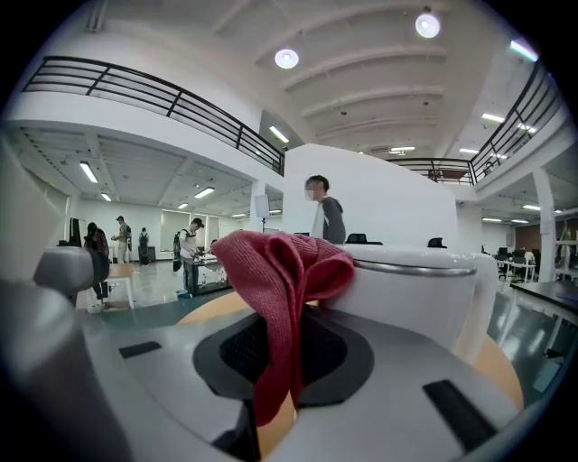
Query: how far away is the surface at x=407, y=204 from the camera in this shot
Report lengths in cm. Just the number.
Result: 215
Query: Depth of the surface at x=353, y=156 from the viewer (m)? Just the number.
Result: 2.72
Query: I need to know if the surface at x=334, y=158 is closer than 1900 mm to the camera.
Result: No.
